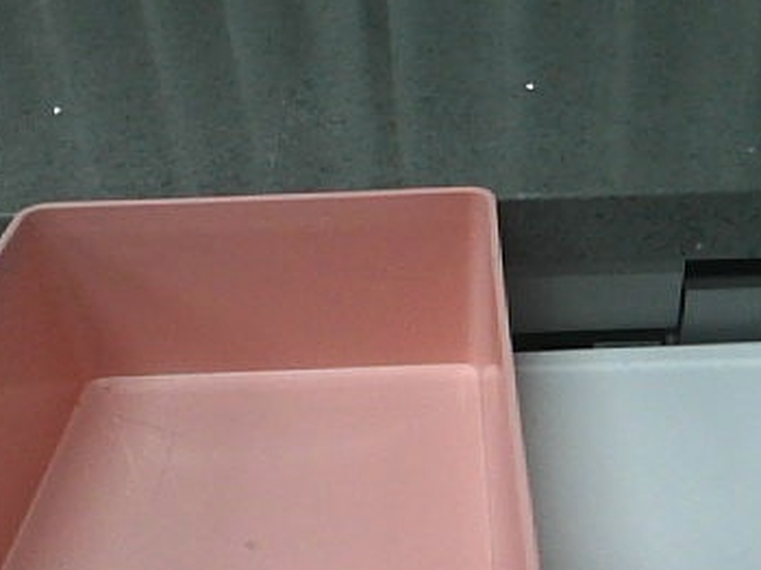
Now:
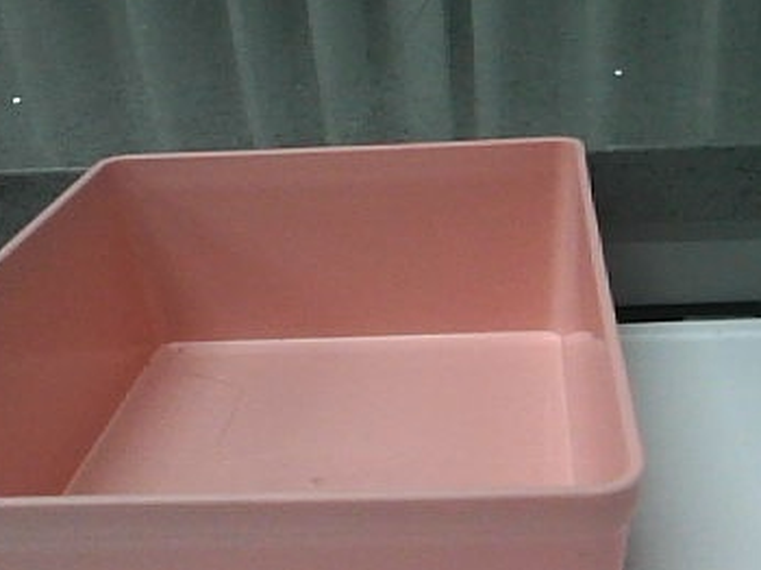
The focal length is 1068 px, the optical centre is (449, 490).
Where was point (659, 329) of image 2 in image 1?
[570, 359]
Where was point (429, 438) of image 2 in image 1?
[354, 490]
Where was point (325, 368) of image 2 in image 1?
[252, 408]
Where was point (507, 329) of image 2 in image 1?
[427, 362]
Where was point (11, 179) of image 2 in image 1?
out of view
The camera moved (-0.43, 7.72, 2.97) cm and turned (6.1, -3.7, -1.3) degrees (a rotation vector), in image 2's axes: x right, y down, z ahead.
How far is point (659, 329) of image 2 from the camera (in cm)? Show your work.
Same point in image 1: (570, 359)
Lens distortion: small
Corrected for the turn = (570, 359) rotated by (-6.1, 3.7, 1.3) degrees = (641, 476)
Parallax in y = 476 - 329 = 147 px
Pixels from centre = 476 - 490 = -14 px
Depth = (focal length × move down - pixels from centre × move ahead) / parallax = (1068 × 7.72 - (-14) × 2.97) / 147 = (8244.96 - (-41.58)) / 147 = 8286.54 / 147 = 56.4 cm
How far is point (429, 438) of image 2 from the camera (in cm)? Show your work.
Same point in image 1: (354, 490)
Lens distortion: small
Corrected for the turn = (354, 490) rotated by (-6.1, 3.7, 1.3) degrees = (422, 603)
Parallax in y = 603 - 438 = 165 px
Pixels from centre = 603 - 490 = 113 px
Depth = (focal length × move down - pixels from centre × move ahead) / parallax = (1068 × 7.72 - 113 × 2.97) / 165 = (8244.96 - 335.61) / 165 = 7909.35 / 165 = 47.9 cm
